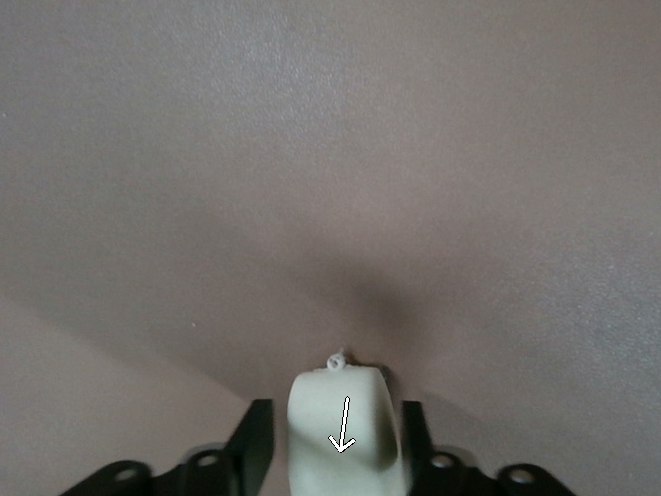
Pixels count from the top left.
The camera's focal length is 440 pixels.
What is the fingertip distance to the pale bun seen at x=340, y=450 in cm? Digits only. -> 1.9
